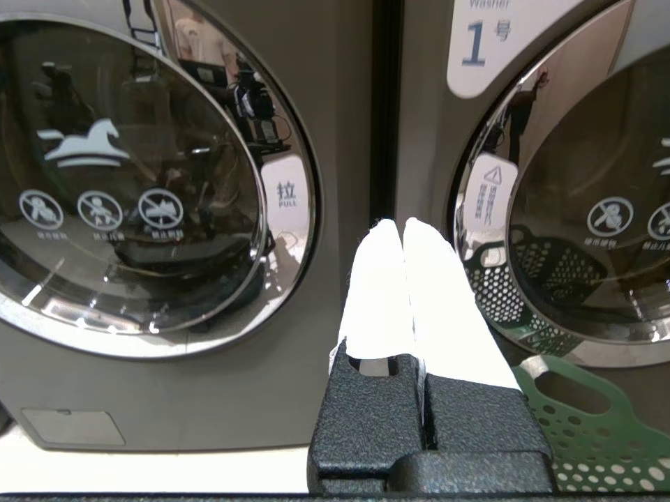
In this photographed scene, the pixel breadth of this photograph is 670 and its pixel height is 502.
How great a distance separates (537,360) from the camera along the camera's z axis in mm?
640

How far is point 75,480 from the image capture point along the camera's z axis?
887 mm

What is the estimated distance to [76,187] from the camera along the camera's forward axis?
22.77 inches

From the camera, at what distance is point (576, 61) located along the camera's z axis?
0.438 meters

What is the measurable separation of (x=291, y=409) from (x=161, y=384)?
0.743ft

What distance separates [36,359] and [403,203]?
24.79 inches

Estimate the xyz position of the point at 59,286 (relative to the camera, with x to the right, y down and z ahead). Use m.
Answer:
(-0.389, 0.051, 0.674)

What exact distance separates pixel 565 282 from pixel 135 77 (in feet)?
1.937

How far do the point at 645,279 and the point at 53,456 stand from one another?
3.591ft

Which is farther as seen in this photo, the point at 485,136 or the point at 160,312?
the point at 160,312

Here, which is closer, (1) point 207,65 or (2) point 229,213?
(1) point 207,65

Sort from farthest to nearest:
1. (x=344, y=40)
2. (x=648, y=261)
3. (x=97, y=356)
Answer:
(x=97, y=356) > (x=648, y=261) > (x=344, y=40)

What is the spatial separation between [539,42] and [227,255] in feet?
1.486

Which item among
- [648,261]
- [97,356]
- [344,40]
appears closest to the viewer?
[344,40]

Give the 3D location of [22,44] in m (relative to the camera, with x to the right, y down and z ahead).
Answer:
(-0.317, -0.210, 0.485)

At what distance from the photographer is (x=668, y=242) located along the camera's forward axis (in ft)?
1.850

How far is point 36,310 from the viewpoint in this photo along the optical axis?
2.218 ft

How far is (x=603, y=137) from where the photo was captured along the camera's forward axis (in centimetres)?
48.9

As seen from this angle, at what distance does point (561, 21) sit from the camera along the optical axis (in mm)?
417

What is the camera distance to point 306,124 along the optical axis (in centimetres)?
52.7

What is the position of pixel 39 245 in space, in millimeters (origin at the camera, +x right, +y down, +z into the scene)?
(-391, -8, 632)

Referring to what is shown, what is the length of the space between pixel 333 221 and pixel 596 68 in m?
0.343
